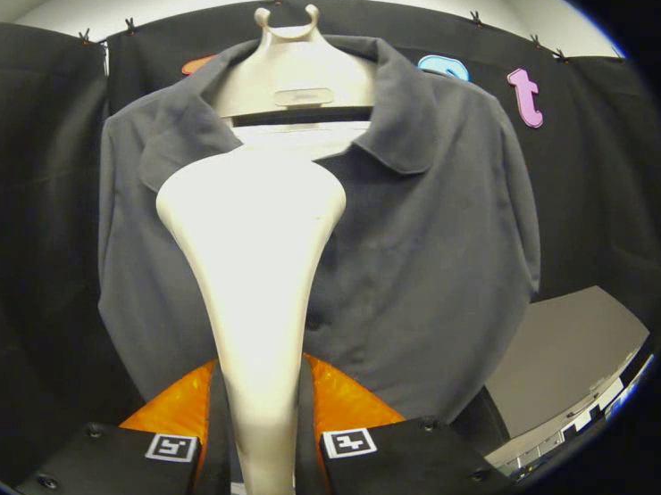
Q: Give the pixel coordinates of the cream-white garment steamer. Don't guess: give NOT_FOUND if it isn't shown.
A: [254, 265]
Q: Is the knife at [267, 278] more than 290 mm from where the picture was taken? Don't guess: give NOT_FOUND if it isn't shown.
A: NOT_FOUND
